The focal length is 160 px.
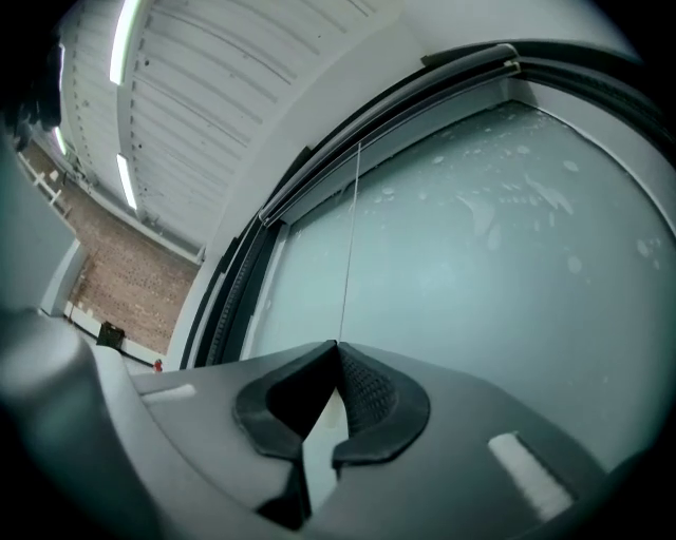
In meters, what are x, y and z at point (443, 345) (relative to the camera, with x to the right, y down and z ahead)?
(0.114, 0.088, 0.142)

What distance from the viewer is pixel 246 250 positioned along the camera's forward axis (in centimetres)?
54.0

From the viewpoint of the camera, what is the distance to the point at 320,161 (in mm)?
376

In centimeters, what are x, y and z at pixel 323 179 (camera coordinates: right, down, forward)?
(-3.7, -23.6, 41.6)

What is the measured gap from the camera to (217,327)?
1.245 feet

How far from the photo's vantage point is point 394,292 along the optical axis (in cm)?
21.1

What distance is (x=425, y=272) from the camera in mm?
193

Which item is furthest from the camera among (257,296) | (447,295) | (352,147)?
(257,296)

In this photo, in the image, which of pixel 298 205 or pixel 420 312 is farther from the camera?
pixel 298 205

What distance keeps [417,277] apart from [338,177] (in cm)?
34.7

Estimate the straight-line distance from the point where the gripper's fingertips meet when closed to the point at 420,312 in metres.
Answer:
0.129

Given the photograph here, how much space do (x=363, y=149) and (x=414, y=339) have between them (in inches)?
15.70

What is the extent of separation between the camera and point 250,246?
21.39 inches

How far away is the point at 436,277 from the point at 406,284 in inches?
1.62

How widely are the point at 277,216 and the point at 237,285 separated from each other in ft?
0.916

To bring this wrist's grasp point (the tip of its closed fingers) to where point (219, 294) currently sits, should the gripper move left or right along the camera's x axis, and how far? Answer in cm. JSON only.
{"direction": "left", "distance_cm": 35.6}

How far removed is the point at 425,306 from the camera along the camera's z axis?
0.175m

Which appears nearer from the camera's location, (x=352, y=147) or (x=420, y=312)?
(x=420, y=312)

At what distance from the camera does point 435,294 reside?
0.172 meters

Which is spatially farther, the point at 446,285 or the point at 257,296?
the point at 257,296

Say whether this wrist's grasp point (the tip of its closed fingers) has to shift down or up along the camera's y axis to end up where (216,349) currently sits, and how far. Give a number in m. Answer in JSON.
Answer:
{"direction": "down", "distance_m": 0.183}

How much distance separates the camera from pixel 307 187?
442 mm

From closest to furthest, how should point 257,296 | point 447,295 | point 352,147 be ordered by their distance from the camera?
point 447,295 → point 352,147 → point 257,296

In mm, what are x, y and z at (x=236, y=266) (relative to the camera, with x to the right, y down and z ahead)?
(-347, 8, 497)

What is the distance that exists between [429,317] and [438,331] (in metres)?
0.019

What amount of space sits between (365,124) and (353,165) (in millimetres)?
104

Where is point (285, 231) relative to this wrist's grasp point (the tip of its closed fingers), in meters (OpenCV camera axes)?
(-0.193, -0.181, 0.496)
